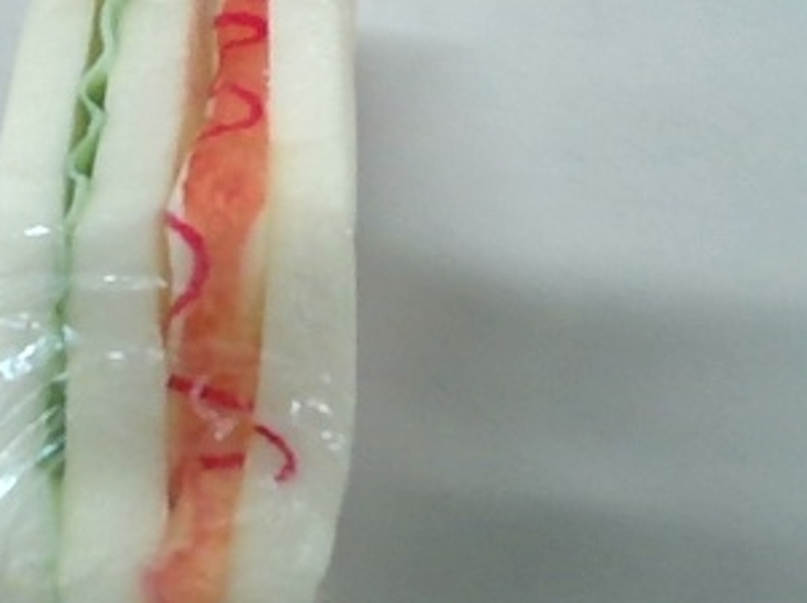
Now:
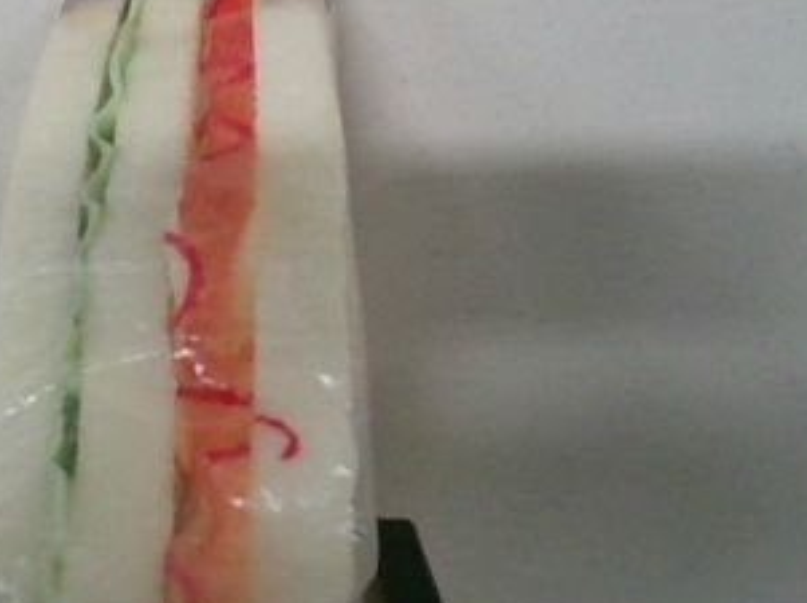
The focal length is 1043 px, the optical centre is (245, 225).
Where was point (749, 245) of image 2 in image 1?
[695, 428]
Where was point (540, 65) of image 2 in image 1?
[559, 263]
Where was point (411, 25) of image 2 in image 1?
[466, 215]
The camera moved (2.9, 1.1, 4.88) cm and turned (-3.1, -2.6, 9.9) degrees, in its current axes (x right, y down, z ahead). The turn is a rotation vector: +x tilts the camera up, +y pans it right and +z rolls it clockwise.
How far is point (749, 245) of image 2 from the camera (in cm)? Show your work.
In image 1: (695, 428)
Lens distortion: small
Without the rotation = (695, 428) rotated by (3.1, 2.6, -9.9) degrees = (773, 289)
Shift in y = 289 - 245 = 44 px
Pixels from centre = 289 - 225 = 64 px
Depth = (focal length * move down - pixels from centre * move ahead) / shift = (1043 * 1.1 - 64 * 4.88) / 44 = (1147.3 - 312.32) / 44 = 834.98 / 44 = 19.0 cm
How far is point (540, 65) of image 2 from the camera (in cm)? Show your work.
In image 1: (559, 263)
Lens distortion: small
Without the rotation = (559, 263) rotated by (3.1, 2.6, -9.9) degrees = (608, 147)
Shift in y = 147 - 65 = 82 px
Pixels from centre = 147 - 225 = -78 px
Depth = (focal length * move down - pixels from centre * move ahead) / shift = (1043 * 1.1 - (-78) * 4.88) / 82 = (1147.3 - (-380.64)) / 82 = 1527.94 / 82 = 18.6 cm
